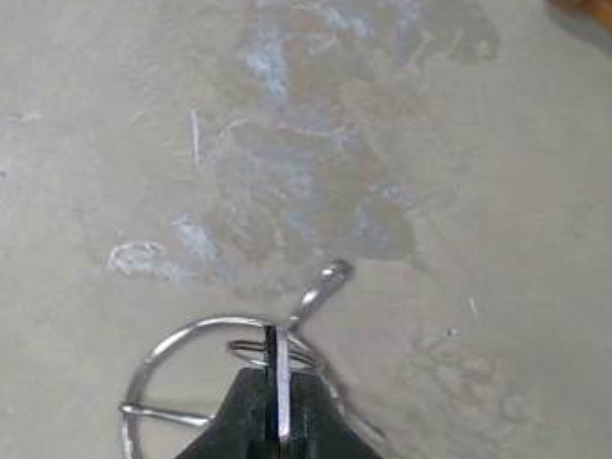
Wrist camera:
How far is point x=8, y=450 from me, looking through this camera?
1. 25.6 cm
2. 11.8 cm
1. 25.6 cm
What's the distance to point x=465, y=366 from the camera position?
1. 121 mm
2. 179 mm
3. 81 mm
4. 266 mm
4. 266 mm
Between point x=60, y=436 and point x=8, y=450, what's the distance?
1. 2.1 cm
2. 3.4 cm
1. 2.1 cm
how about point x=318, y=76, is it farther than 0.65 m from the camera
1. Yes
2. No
2. No
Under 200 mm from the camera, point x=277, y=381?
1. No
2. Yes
2. Yes
